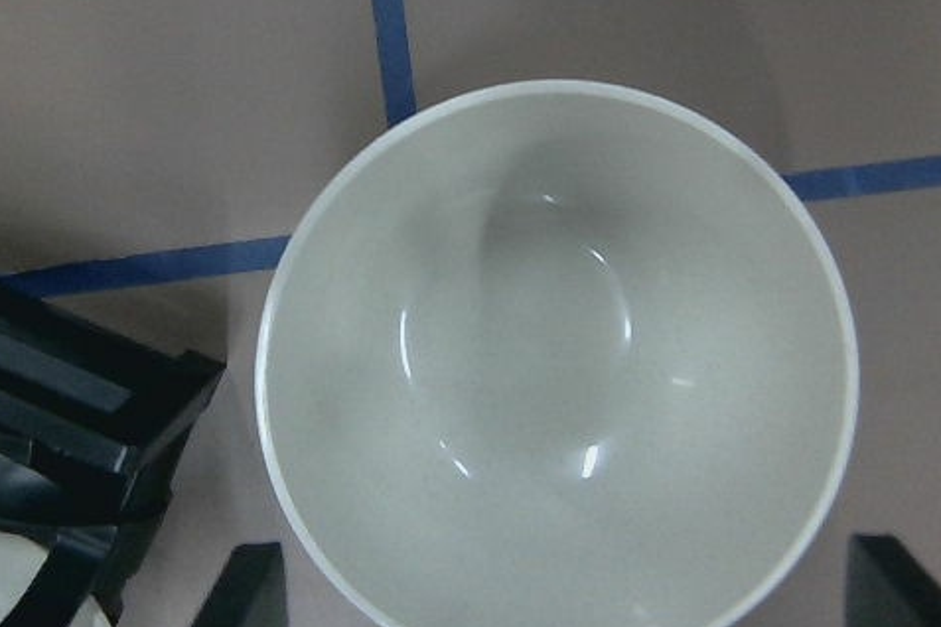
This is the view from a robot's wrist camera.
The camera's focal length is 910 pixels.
From the camera, how far is the bowl at pixel (555, 359) in cm?
Answer:
approximately 29.6 centimeters
